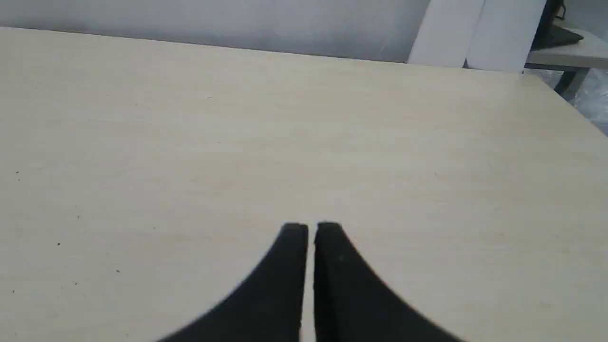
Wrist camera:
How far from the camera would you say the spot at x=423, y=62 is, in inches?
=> 28.8 inches
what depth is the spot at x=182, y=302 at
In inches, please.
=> 11.4 inches
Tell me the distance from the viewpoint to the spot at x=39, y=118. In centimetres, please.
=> 43.8 centimetres
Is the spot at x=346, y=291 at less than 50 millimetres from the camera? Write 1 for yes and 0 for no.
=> 0
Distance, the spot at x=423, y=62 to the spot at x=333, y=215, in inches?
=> 17.6 inches
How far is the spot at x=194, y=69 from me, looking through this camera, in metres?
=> 0.587 metres
